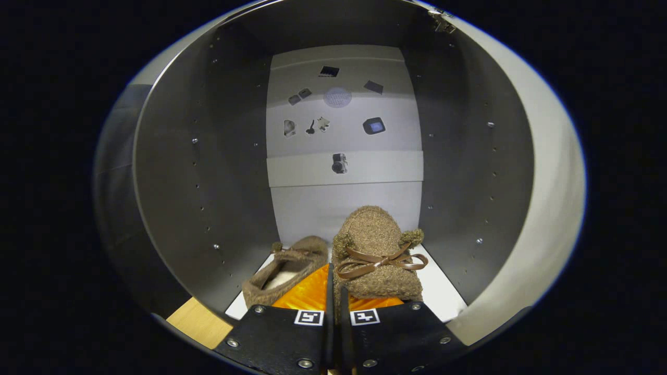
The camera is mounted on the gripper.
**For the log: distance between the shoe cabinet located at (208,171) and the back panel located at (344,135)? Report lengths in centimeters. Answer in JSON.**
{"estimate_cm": 26.9}

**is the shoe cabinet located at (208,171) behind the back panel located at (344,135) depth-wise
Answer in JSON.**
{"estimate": false}

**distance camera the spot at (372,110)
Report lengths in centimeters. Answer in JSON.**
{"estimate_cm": 32.5}

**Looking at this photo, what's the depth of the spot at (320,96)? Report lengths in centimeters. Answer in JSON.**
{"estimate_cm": 32.4}

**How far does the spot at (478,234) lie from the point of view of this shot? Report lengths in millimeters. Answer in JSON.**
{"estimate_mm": 158}

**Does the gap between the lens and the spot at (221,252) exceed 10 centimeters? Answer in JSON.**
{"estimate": true}

